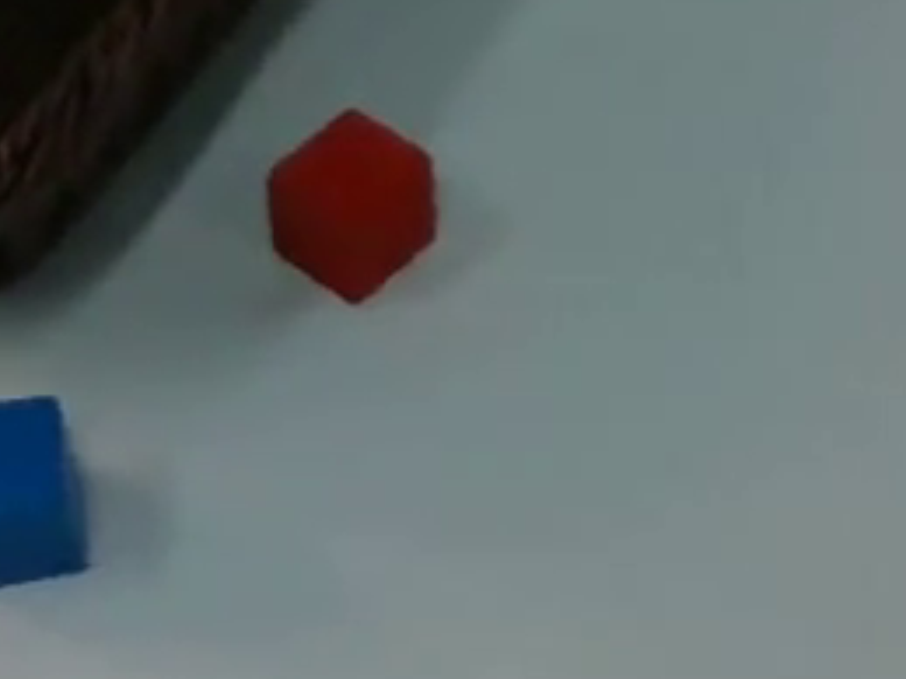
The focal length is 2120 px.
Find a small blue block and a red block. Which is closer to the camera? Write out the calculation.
Small blue block: at (1, 495), depth ~ 44.5 cm
Red block: at (348, 204), depth ~ 49.7 cm
Depths: 44.5 < 49.7
Answer: small blue block
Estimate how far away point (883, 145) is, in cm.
54.0
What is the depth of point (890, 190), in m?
0.53
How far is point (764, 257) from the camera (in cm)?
51.8
